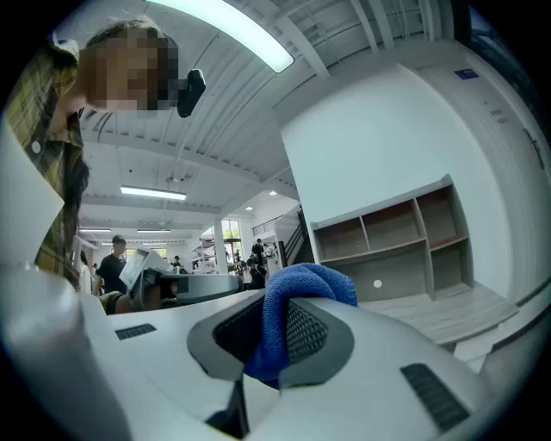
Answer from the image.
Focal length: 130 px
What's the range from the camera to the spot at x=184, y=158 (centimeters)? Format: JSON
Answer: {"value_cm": 168.0}
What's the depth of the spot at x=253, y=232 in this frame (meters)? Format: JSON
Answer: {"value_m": 4.384}
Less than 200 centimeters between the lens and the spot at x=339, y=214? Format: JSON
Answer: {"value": true}
